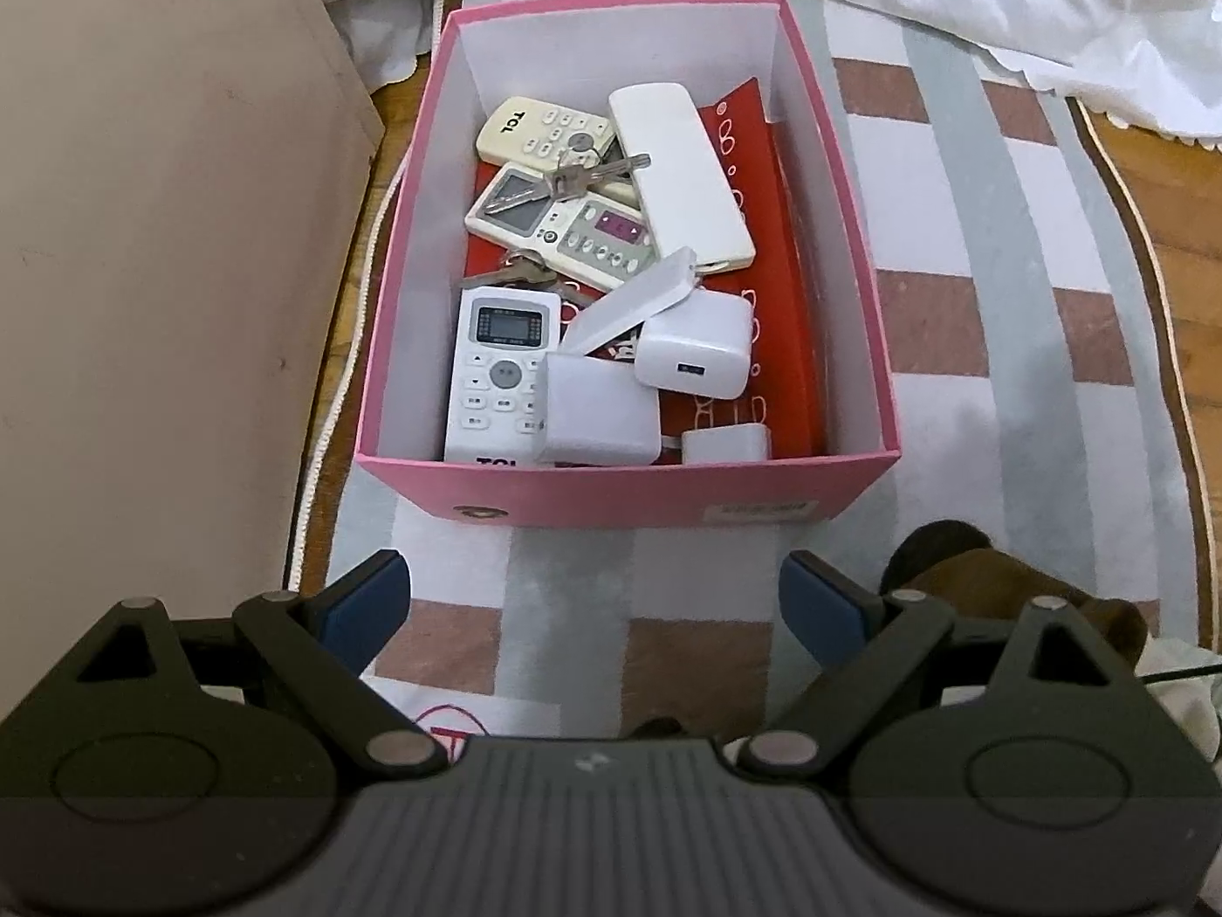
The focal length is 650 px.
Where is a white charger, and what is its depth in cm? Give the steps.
Location: (693, 347)
Edge pixels: (642, 331), (751, 351)
Span in the image = √((751 − 642)² + (351 − 331)²) = 111 px
True span ≈ 5.1 cm
Distance = focal length × true span / span in the image = 650 × 5.1 / 111 = 29.9 cm
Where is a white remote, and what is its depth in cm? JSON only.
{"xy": [683, 189], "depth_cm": 34.5}
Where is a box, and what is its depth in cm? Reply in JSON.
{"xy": [577, 47], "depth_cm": 36.2}
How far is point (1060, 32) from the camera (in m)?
0.36
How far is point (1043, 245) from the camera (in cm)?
35.5
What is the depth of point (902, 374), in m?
0.34
